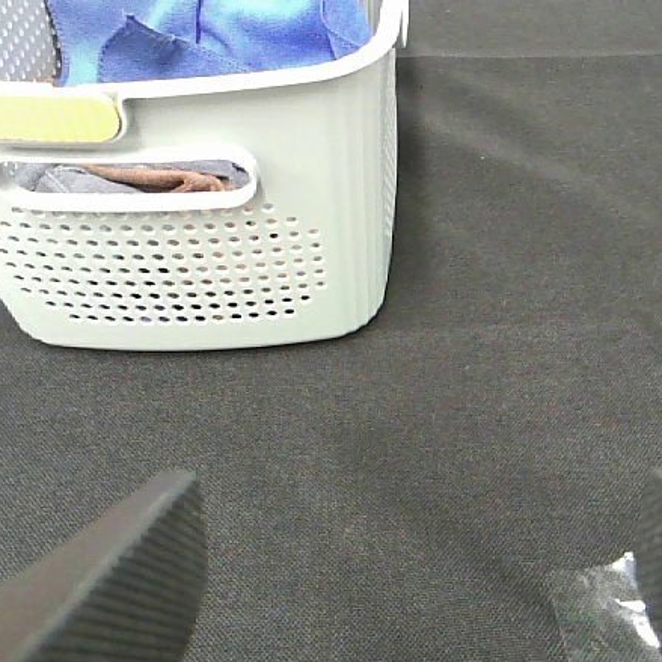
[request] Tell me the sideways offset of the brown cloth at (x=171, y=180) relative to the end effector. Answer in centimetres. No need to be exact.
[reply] Left by 14 centimetres
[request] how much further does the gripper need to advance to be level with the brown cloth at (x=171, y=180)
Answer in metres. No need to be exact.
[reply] ~0.33 metres
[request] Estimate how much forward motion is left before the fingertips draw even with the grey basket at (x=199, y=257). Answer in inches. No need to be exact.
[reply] ~11 inches
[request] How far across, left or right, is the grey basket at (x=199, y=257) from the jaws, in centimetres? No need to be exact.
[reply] Left by 11 centimetres
